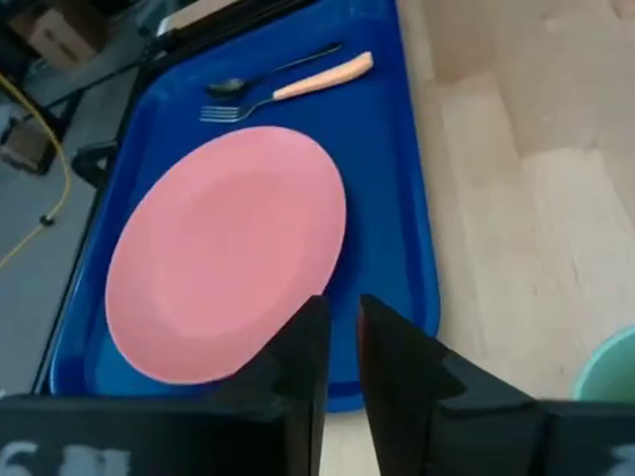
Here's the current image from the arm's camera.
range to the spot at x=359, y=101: 43 centimeters.
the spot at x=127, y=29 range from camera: 352 centimeters.
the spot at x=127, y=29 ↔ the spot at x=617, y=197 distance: 408 centimeters.
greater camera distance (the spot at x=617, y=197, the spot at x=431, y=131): The spot at x=431, y=131.
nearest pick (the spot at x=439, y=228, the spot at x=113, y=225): The spot at x=439, y=228.
